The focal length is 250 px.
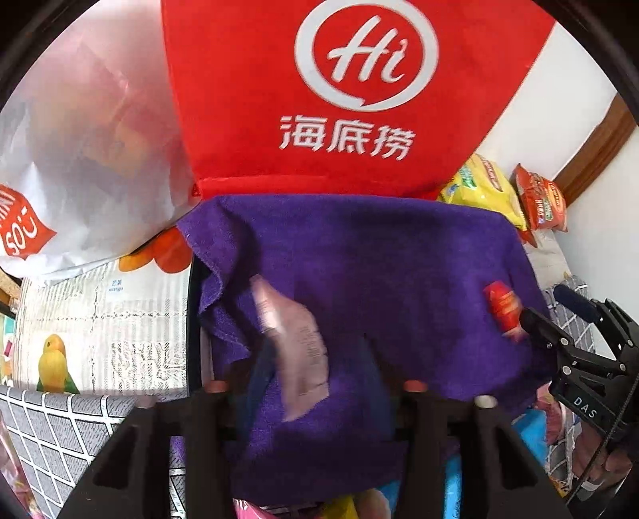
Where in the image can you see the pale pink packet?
(296, 343)

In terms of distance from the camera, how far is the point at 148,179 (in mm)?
146

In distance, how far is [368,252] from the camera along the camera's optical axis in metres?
0.21

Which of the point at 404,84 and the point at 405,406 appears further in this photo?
the point at 404,84

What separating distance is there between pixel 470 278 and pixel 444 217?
0.07m

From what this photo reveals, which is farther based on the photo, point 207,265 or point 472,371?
point 472,371

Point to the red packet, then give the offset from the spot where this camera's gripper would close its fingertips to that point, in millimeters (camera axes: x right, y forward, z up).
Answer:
[502,308], offset (179, 53, 5)

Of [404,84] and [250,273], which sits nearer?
[404,84]

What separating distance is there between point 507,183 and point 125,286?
0.49m

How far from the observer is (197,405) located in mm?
56

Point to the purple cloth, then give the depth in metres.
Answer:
[399,256], 0.211 metres

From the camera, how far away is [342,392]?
155 mm

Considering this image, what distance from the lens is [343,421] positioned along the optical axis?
0.475 ft

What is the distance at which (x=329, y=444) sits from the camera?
136 millimetres

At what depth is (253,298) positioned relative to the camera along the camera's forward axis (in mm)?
175

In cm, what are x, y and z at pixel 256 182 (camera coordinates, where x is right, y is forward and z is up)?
(-4.6, 17.7, 7.3)

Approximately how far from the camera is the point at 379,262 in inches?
8.08

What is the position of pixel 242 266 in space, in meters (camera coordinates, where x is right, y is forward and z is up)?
(-0.055, 0.179, 0.008)

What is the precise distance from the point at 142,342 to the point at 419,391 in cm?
18.7

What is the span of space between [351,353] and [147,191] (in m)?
0.20
